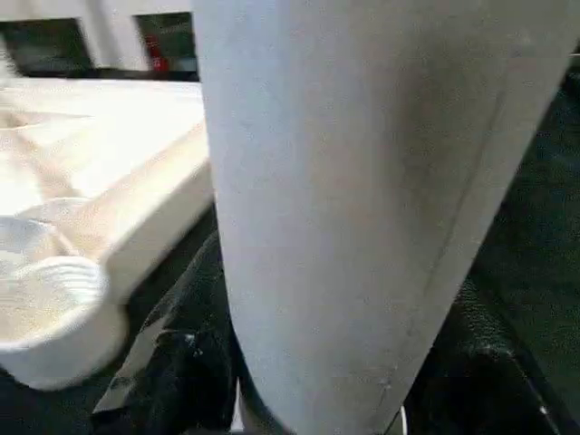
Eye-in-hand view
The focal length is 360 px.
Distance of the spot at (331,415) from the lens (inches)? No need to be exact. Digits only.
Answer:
3
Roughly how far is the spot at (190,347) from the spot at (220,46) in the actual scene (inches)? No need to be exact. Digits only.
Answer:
2
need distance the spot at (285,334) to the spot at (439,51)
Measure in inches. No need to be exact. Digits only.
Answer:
2
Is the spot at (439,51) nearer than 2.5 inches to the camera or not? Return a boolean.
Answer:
true
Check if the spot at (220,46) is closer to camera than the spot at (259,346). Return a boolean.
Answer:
true
